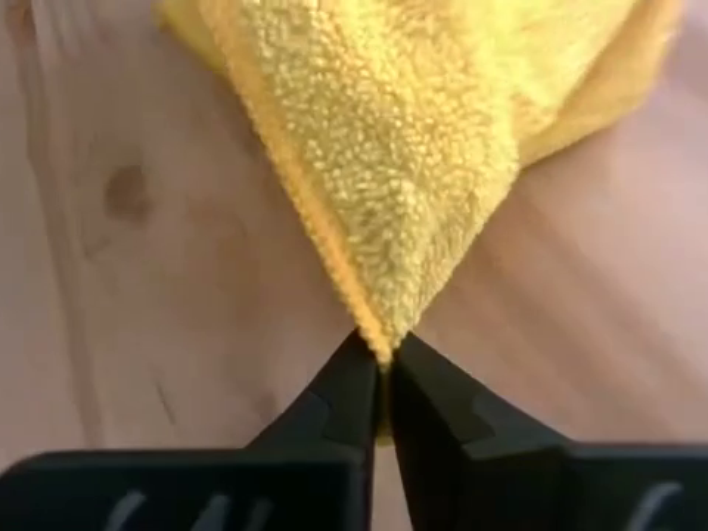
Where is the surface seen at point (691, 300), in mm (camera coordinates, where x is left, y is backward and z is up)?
(-90, -129, -9)

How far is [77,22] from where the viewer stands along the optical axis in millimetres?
256

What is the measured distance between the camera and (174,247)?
0.514 ft

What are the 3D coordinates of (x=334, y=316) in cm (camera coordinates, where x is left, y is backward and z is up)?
(0.6, -13.7, -1.4)

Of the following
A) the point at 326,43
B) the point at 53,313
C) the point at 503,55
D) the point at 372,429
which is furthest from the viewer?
the point at 53,313

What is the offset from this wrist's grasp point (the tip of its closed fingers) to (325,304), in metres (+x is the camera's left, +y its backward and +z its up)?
(0.016, -0.030, 0.008)

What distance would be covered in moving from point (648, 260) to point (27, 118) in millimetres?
249

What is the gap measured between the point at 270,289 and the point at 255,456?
0.361 feet

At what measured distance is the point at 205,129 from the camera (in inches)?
7.52

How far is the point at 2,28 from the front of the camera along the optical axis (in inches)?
10.31

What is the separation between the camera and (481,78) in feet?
0.37

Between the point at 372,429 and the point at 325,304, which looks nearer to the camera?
the point at 372,429

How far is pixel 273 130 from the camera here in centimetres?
10.4

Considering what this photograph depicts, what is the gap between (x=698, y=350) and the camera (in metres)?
0.12

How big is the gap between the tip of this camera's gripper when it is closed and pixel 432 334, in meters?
0.03

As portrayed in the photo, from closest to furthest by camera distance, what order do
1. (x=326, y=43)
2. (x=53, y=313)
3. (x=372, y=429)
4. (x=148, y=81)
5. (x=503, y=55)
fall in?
(x=372, y=429), (x=326, y=43), (x=503, y=55), (x=53, y=313), (x=148, y=81)

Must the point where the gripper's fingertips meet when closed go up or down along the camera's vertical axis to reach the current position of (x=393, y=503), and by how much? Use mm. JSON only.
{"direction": "down", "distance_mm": 35}

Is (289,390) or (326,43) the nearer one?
(326,43)

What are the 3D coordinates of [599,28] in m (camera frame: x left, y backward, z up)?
(-0.069, -0.136, 0.066)

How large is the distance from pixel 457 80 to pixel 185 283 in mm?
98

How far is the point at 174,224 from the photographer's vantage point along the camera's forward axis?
0.16m

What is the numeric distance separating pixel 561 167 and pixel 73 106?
0.20 metres

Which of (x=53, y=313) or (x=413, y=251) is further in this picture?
(x=53, y=313)

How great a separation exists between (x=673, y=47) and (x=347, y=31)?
0.530 ft

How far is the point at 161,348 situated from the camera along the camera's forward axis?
136 mm

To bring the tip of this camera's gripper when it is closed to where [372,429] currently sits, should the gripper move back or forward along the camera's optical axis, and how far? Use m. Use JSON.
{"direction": "back", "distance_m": 0.043}

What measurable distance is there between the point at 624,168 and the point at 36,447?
0.19 m
